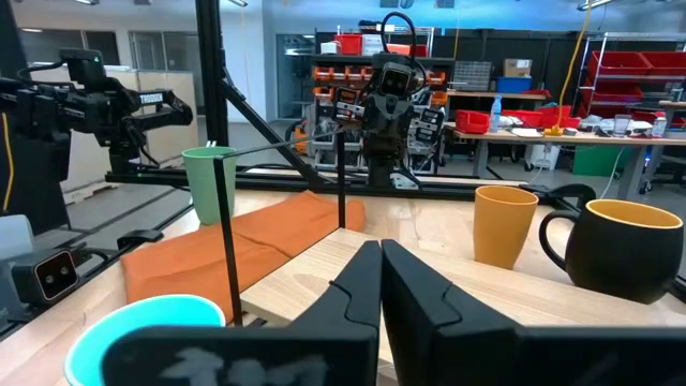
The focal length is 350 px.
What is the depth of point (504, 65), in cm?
402.5
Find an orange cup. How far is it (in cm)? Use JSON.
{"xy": [505, 224], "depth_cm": 44.3}
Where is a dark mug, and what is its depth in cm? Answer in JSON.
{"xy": [615, 249], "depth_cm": 37.2}
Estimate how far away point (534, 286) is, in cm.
35.7
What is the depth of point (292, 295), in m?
0.333
